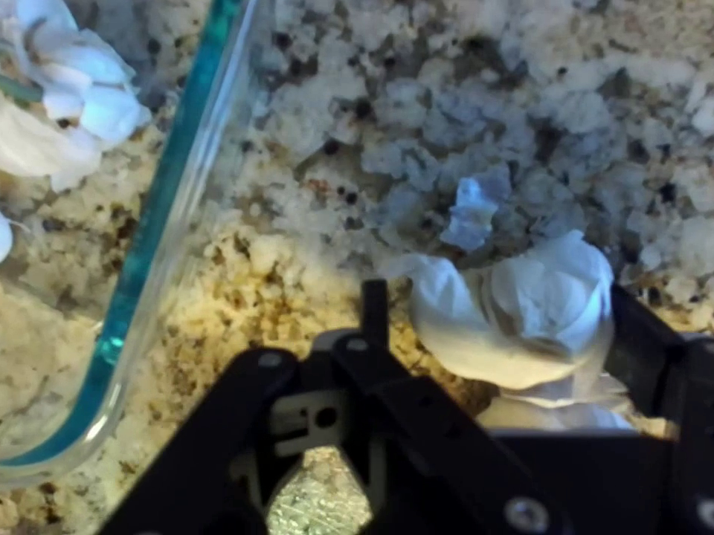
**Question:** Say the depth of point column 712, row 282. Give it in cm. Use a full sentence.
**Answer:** Point column 712, row 282 sits 15.7 centimeters from the camera.

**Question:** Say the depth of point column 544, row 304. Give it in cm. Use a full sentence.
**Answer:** Point column 544, row 304 sits 13.6 centimeters from the camera.

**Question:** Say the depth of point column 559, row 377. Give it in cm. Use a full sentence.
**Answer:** Point column 559, row 377 sits 13.8 centimeters from the camera.

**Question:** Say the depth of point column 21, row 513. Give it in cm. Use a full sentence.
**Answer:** Point column 21, row 513 sits 20.0 centimeters from the camera.

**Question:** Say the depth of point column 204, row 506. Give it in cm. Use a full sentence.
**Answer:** Point column 204, row 506 sits 7.9 centimeters from the camera.

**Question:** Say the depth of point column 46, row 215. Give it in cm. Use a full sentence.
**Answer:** Point column 46, row 215 sits 18.8 centimeters from the camera.

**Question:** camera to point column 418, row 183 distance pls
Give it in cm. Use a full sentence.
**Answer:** Point column 418, row 183 is at a depth of 16.9 centimeters.

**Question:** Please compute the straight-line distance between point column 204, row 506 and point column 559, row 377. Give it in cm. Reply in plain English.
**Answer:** Straight-line distance, point column 204, row 506 to point column 559, row 377: 9.5 centimeters.

